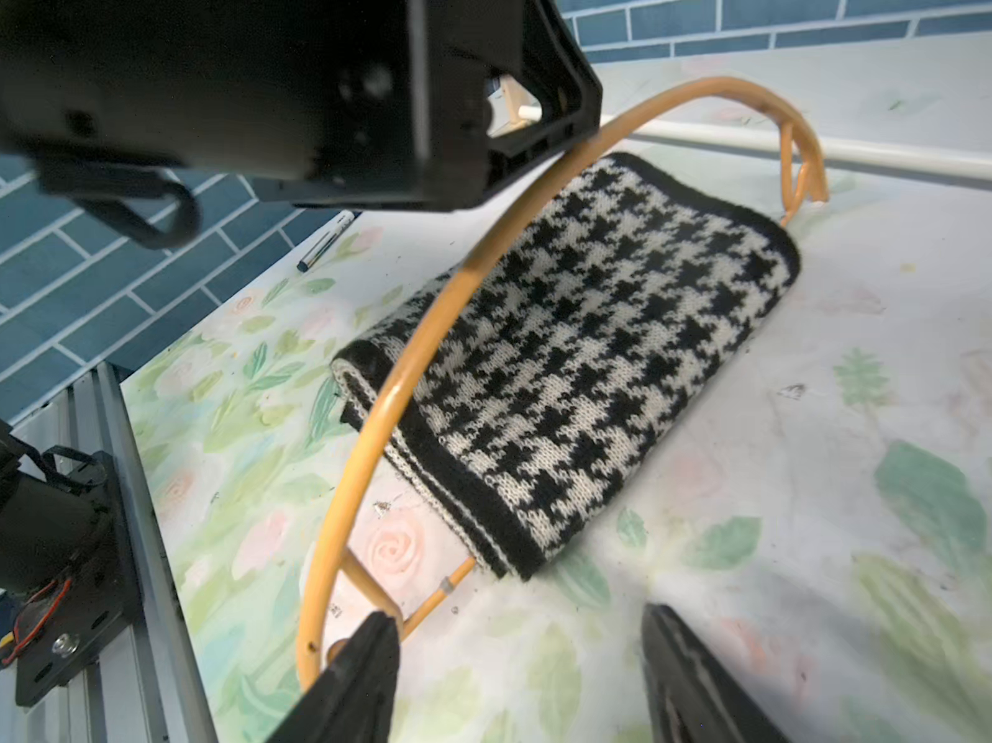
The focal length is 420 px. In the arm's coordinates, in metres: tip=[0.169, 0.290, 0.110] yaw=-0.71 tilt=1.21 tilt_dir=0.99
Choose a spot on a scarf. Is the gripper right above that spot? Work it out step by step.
Scarf: at (584, 360)
Spot straight below the gripper: (593, 698)
Offset right in the picture ≈ 0.021 m (as if seen from straight overhead; perspective puts the point's pixel left of the landing spot)
Offset up in the picture ≈ 0.115 m
Picture right, in the arm's axes = (cos(yaw), sin(yaw)) = (cos(-0.71), sin(-0.71)) = (0.758, -0.652)
Picture up, in the arm's axes = (-sin(yaw), cos(yaw)) = (0.652, 0.758)
Move = offset right × picture right + offset up × picture up = 0.021 × (0.758, -0.652) + 0.115 × (0.652, 0.758) = (0.091, 0.073) m
Target = tip + move = (0.169, 0.290) + (0.091, 0.073) = (0.260, 0.363) m
Length of the move = √(0.091² + 0.073²) = 0.117 m
Lined up (within 0.02 m)? 0.117 ≥ 0.02, so no
